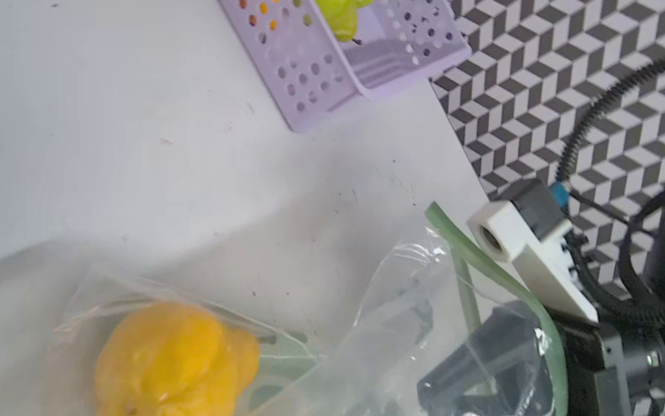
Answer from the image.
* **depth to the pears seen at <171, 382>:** 9in
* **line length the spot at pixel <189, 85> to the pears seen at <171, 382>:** 8in
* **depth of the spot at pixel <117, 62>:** 12in
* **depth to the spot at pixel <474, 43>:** 25in
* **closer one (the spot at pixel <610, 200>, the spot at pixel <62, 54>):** the spot at pixel <62, 54>
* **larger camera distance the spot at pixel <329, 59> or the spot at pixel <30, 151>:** the spot at pixel <329, 59>
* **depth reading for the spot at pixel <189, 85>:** 14in
